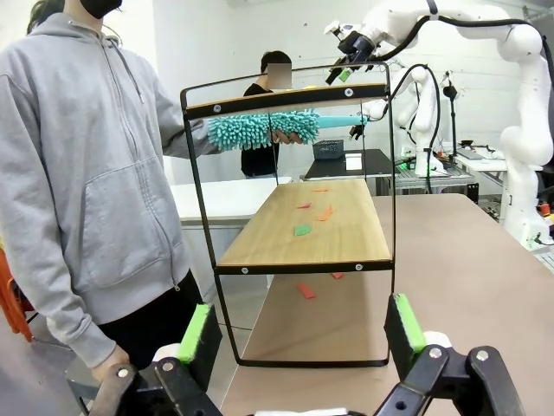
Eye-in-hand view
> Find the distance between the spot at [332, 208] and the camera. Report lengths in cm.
49.5 centimeters.
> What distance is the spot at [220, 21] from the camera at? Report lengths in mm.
2584 millimeters.
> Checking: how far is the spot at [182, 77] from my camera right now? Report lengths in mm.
1977 millimeters.
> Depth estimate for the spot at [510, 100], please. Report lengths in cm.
278.4 centimeters.
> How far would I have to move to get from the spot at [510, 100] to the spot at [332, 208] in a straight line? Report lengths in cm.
373.1 centimeters.
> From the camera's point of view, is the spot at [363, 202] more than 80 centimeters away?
Nope.
